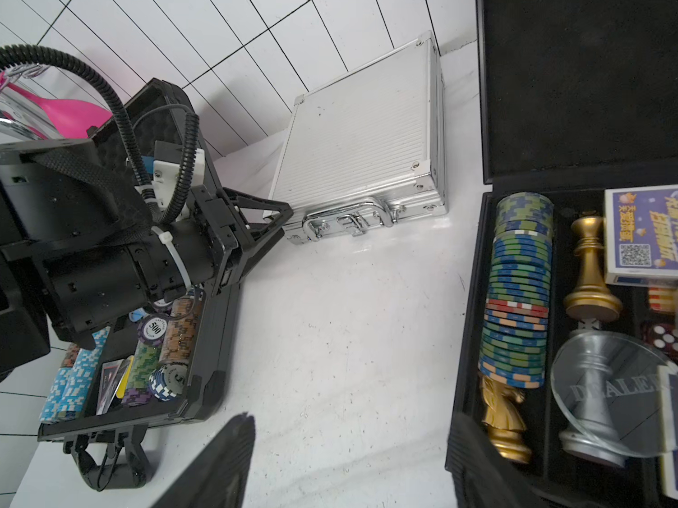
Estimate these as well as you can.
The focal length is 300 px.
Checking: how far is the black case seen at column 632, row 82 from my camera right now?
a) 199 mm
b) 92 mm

a

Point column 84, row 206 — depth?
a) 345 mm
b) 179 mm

b

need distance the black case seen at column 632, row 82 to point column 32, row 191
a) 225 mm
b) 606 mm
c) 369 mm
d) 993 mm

c

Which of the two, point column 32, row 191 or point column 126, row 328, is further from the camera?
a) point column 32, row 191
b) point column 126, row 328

b

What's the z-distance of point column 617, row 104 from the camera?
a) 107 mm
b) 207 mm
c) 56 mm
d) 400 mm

b

